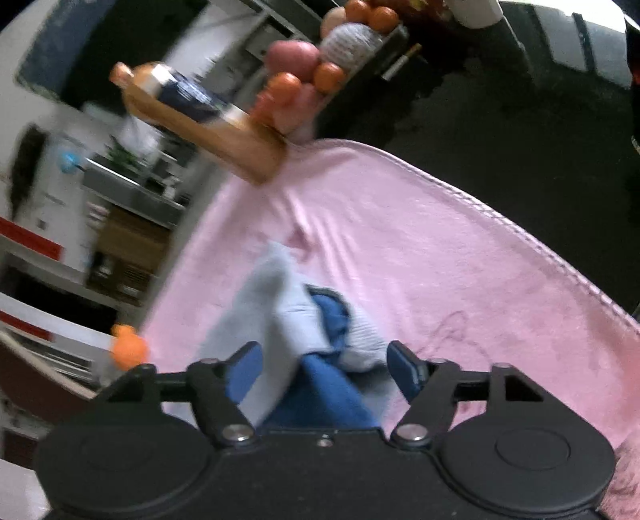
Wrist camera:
630 mm — is the surface at (203, 98) closer than that to the camera? Write 1 for yes and 0 for no.
1
In this picture, how far from the camera is the surface at (203, 374)? A rough figure will do.
83 mm from the camera.
For this image, determine the depth of the surface at (182, 202). A rough figure will do.
I'd estimate 2263 mm.
